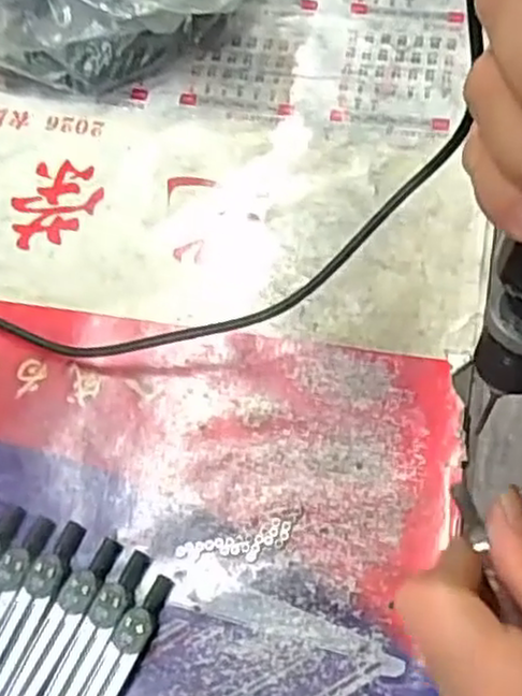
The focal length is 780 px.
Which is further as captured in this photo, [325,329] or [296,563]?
[325,329]

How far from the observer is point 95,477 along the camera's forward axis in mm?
361

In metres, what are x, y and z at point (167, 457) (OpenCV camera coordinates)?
(-0.042, 0.051, 0.360)

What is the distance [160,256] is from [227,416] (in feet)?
0.306

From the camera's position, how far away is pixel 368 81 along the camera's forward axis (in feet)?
1.392

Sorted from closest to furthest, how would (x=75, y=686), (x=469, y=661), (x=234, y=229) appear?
(x=469, y=661) < (x=75, y=686) < (x=234, y=229)

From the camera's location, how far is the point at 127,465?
36.2 cm

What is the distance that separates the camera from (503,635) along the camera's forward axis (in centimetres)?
21.0

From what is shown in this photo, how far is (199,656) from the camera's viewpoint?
0.323 meters

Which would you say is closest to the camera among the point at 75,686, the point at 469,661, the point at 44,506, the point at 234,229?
the point at 469,661

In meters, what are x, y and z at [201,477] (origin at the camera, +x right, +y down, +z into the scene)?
(-0.026, 0.060, 0.354)

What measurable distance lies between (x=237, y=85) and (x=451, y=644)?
321mm

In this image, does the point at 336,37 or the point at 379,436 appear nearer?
the point at 379,436

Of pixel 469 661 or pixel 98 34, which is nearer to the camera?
pixel 469 661

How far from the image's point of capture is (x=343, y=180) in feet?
1.324

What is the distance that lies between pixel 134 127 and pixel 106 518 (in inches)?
8.27

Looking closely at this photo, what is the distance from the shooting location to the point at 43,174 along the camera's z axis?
1.397ft

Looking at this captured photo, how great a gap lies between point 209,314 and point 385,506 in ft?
0.413

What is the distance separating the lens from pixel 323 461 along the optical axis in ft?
1.146

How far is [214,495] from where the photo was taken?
1.148 ft

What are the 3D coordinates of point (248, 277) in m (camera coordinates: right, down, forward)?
(-0.005, -0.034, 0.389)

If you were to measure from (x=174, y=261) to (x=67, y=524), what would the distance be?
0.139m

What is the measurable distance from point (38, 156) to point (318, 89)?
0.152m
